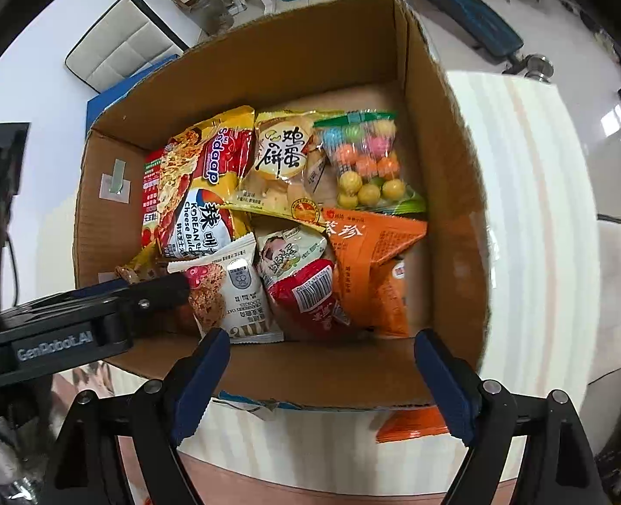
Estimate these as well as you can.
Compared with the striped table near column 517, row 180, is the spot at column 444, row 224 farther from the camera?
No.
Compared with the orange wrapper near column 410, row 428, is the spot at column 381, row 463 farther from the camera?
Yes.
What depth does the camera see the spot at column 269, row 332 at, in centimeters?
21.1 centimeters.
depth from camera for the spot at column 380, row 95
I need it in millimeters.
217 millimeters.
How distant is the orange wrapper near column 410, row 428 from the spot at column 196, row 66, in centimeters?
36.3 centimeters.
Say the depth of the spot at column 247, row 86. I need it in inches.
8.2 inches.
